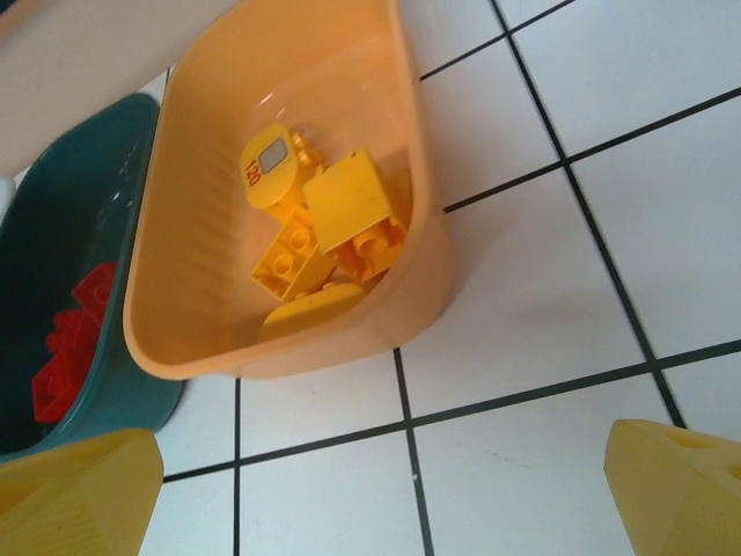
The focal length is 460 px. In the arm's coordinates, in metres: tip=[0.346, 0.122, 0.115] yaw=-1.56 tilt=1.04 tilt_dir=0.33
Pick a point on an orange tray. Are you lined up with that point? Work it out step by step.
Orange tray: pixel (315, 66)
Going straight down, the gripper lands at: (510, 485)
Gap right in the image ≈ -0.087 m
Gap up in the image ≈ 0.273 m
Image right, in the arm's axes = (cos(yaw), sin(yaw)) = (cos(-1.56), sin(-1.56)) = (0.011, -1.000)
Image up, in the arm's axes = (-sin(yaw), cos(yaw)) = (1.000, 0.011)
Move = gap right × image right + gap up × image up = -0.087 × (0.011, -1.000) + 0.273 × (1.000, 0.011) = (0.272, 0.090) m
New position = tip + move = (0.346, 0.122) + (0.272, 0.090) = (0.618, 0.212) m
Length of the move = √(0.272² + 0.090²) = 0.287 m
Lined up (within 0.02 m)? 0.287 ≥ 0.02, so no
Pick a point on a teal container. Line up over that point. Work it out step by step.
Teal container: pixel (73, 213)
Going straight down, the gripper lands at: (510, 485)
Gap right in the image ≈ -0.320 m
Gap up in the image ≈ 0.221 m
Image right, in the arm's axes = (cos(yaw), sin(yaw)) = (cos(-1.56), sin(-1.56)) = (0.011, -1.000)
Image up, in the arm's axes = (-sin(yaw), cos(yaw)) = (1.000, 0.011)
Move = gap right × image right + gap up × image up = -0.320 × (0.011, -1.000) + 0.221 × (1.000, 0.011) = (0.217, 0.322) m
New position = tip + move = (0.346, 0.122) + (0.217, 0.322) = (0.563, 0.444) m
Length of the move = √(0.217² + 0.322²) = 0.388 m
Already lined up (within 0.02 m)? 0.388 ≥ 0.02, so no
